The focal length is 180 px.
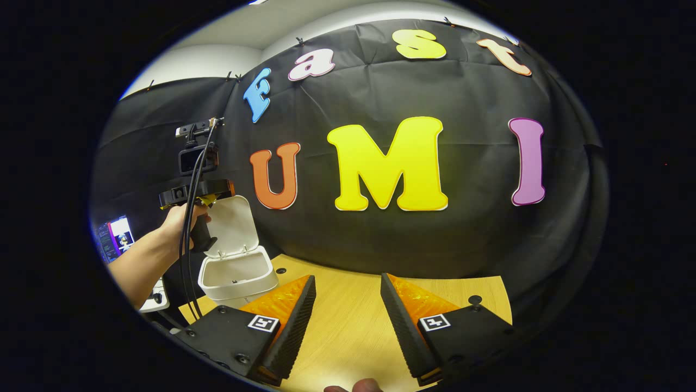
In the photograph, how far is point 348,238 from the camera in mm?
641

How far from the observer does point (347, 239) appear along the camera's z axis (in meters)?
0.645

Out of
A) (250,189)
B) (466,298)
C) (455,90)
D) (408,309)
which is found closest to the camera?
(408,309)

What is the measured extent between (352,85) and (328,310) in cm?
89.6

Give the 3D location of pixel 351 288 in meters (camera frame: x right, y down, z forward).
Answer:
(0.006, 0.387, 0.618)

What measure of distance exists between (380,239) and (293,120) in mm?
616

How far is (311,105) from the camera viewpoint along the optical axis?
0.560 m

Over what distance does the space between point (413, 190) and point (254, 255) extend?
1.762ft

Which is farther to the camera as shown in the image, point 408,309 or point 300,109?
point 300,109

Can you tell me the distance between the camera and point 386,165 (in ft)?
1.663

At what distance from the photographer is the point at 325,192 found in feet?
2.034

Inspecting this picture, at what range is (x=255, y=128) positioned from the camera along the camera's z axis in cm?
69.7

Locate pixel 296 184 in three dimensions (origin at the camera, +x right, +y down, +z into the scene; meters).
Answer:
(-0.211, -0.078, 0.663)

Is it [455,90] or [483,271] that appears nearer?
[455,90]

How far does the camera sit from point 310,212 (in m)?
0.672

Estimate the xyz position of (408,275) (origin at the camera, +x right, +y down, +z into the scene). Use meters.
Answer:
(0.239, 0.339, 0.627)

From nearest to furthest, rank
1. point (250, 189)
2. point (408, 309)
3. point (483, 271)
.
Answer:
point (408, 309) < point (483, 271) < point (250, 189)

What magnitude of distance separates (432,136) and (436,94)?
16.8cm

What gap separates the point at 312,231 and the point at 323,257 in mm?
155

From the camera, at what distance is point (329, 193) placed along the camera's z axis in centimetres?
61.5

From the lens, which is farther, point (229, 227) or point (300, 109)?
point (300, 109)

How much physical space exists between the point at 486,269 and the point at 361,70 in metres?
0.981

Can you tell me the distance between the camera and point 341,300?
0.551m
